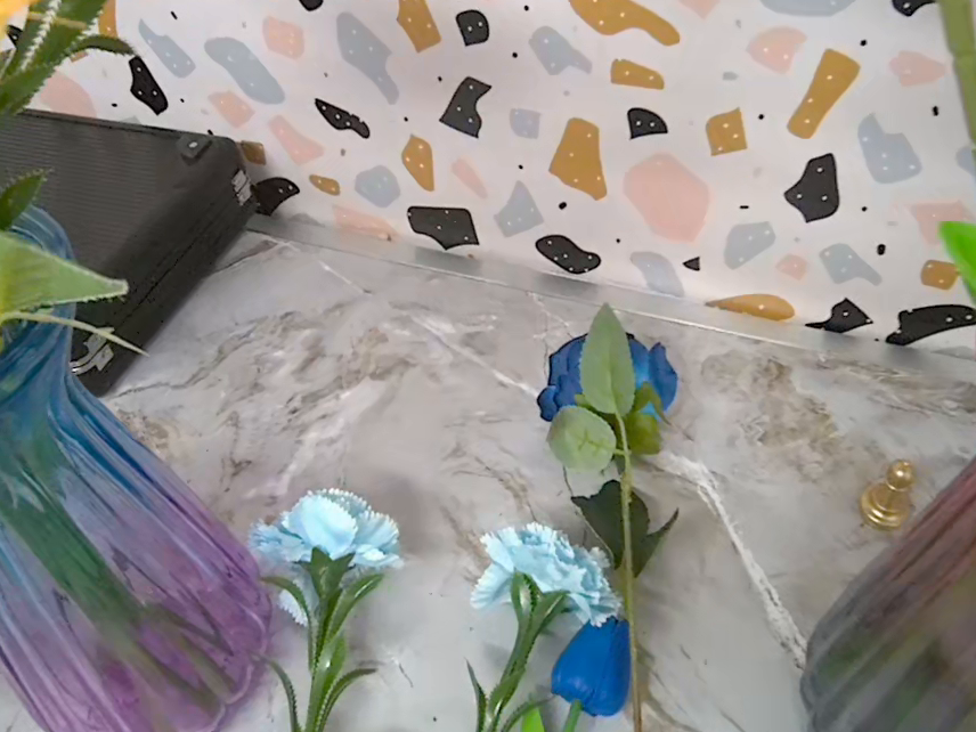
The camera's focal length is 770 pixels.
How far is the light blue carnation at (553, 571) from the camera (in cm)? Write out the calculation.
Real span ~ 5.4 cm
Endpoints: (490, 563), (608, 578)
Span in pixels = sqrt((608 - 490)**2 + (578 - 563)**2) = 119 px
Depth = focal length * real span / span in pixels = 770 * 5.4 / 119 = 34.9 cm
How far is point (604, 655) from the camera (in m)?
0.337
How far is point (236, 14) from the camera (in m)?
0.529
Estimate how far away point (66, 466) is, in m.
0.256
